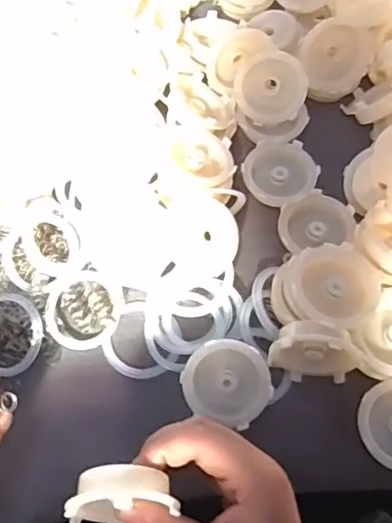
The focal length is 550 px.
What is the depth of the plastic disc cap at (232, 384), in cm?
34.5
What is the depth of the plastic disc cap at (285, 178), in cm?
41.4
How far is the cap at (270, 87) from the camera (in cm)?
41.9
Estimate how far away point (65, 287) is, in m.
0.376
